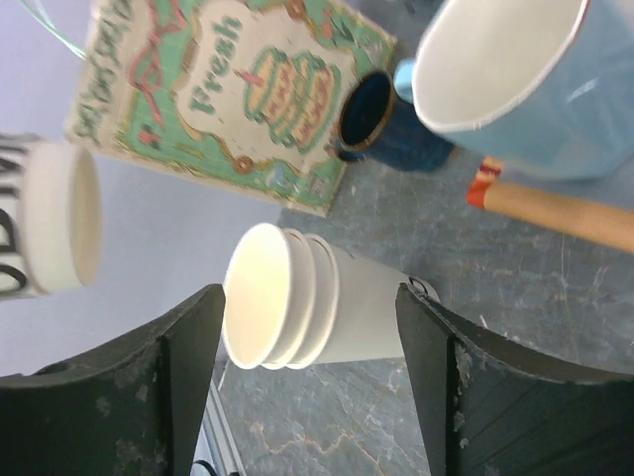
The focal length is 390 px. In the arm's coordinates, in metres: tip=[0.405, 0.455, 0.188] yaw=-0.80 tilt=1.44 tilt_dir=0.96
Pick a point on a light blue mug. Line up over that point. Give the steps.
Light blue mug: pixel (567, 81)
Spot straight below the gripper: (530, 344)
Gap right in the picture ≈ 0.090 m
Gap up in the picture ≈ 0.069 m
Picture right, in the arm's axes = (cos(yaw), sin(yaw)) = (cos(-0.80), sin(-0.80)) = (0.697, -0.717)
Picture up, in the arm's axes = (-sin(yaw), cos(yaw)) = (0.717, 0.697)
Move = gap right × picture right + gap up × picture up = 0.090 × (0.697, -0.717) + 0.069 × (0.717, 0.697) = (0.112, -0.016) m
New position = tip + move = (0.405, 0.455) + (0.112, -0.016) = (0.517, 0.439) m
Length of the move = √(0.112² + (-0.016)²) = 0.113 m
Lined up to begin with (within 0.02 m)? 0.113 ≥ 0.02, so no
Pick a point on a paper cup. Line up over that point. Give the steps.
Paper cup: pixel (304, 290)
Spot straight below the gripper: (530, 344)
Gap right in the picture ≈ -0.053 m
Gap up in the picture ≈ 0.024 m
Picture right, in the arm's axes = (cos(yaw), sin(yaw)) = (cos(-0.80), sin(-0.80)) = (0.697, -0.717)
Picture up, in the arm's axes = (-sin(yaw), cos(yaw)) = (0.717, 0.697)
Move = gap right × picture right + gap up × picture up = -0.053 × (0.697, -0.717) + 0.024 × (0.717, 0.697) = (-0.020, 0.055) m
New position = tip + move = (0.405, 0.455) + (-0.020, 0.055) = (0.385, 0.510) m
Length of the move = √((-0.020)² + 0.055²) = 0.059 m
Lined up to begin with (within 0.02 m)? 0.059 ≥ 0.02, so no
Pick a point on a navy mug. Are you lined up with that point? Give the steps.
Navy mug: pixel (381, 128)
Spot straight below the gripper: (530, 344)
Gap right in the picture ≈ -0.023 m
Gap up in the picture ≈ 0.144 m
Picture right, in the arm's axes = (cos(yaw), sin(yaw)) = (cos(-0.80), sin(-0.80)) = (0.697, -0.717)
Picture up, in the arm's axes = (-sin(yaw), cos(yaw)) = (0.717, 0.697)
Move = gap right × picture right + gap up × picture up = -0.023 × (0.697, -0.717) + 0.144 × (0.717, 0.697) = (0.087, 0.117) m
New position = tip + move = (0.405, 0.455) + (0.087, 0.117) = (0.492, 0.572) m
Length of the move = √(0.087² + 0.117²) = 0.146 m
Lined up (within 0.02 m)? 0.146 ≥ 0.02, so no
